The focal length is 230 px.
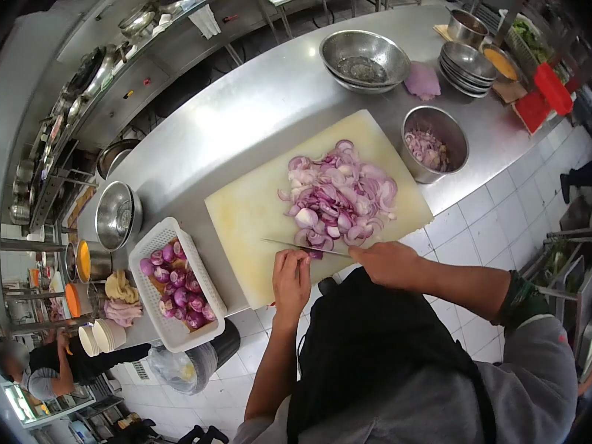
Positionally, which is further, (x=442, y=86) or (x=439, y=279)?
(x=442, y=86)

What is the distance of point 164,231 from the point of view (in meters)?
0.540

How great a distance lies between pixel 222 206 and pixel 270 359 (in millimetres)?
363

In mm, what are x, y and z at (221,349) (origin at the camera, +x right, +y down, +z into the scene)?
(-458, 788, 1199)

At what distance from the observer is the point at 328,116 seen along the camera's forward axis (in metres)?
0.550

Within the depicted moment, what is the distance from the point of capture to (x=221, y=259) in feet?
1.943

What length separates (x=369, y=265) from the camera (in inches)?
15.18

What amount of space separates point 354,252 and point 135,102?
1913mm

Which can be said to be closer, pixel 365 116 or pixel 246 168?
pixel 365 116

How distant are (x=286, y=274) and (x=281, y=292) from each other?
0.036 meters

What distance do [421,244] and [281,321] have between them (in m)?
1.219

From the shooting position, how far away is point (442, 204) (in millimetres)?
459

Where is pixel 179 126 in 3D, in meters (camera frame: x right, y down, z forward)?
(-0.392, -0.324, 0.650)

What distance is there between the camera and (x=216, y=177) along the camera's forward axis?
24.03 inches

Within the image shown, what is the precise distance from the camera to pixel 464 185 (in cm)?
45.6

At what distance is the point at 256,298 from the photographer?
0.509 metres

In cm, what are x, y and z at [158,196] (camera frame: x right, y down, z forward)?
(-44.9, -8.6, 64.8)

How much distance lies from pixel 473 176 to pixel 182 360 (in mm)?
1486

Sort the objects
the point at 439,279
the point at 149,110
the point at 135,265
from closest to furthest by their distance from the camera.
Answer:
the point at 439,279 < the point at 135,265 < the point at 149,110

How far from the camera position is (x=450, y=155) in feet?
1.456

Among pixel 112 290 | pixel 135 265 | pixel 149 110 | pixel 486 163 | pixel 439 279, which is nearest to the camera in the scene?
pixel 439 279

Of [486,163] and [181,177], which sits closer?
[486,163]

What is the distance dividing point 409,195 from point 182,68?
1740mm
